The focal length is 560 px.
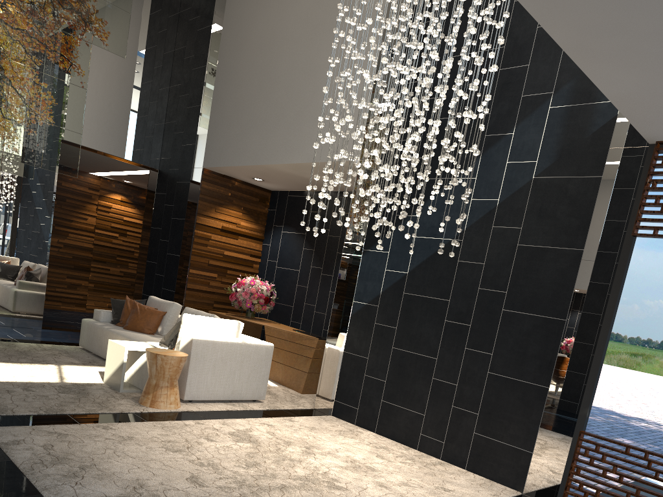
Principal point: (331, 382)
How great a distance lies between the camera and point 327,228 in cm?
823

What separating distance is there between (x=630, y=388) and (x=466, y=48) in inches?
106

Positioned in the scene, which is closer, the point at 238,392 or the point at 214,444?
the point at 214,444

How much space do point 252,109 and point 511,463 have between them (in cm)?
569

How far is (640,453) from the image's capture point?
4057 mm

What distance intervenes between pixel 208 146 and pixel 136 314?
291 cm

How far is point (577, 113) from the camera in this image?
14.5ft

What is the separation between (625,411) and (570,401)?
411 millimetres

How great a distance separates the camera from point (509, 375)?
15.7ft

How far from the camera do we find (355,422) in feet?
19.8

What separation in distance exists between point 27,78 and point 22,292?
9.48 ft

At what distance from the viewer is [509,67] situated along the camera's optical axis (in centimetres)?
484

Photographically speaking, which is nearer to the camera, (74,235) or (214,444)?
(214,444)

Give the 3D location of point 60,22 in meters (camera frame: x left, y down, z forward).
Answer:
(3.38, -4.48, 6.96)

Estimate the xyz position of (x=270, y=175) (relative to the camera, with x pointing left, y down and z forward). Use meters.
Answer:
(0.86, -2.91, 7.84)

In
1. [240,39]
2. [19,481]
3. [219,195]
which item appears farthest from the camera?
[219,195]

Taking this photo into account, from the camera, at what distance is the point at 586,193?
4.36m

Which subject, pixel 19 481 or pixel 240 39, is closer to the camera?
pixel 19 481

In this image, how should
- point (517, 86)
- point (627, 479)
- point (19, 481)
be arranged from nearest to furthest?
point (19, 481) < point (627, 479) < point (517, 86)

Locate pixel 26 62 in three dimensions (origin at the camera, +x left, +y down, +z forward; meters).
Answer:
(3.72, -3.91, 6.81)

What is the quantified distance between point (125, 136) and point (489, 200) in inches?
250

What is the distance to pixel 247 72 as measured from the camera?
751 centimetres

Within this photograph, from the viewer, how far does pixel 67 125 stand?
7.29 m
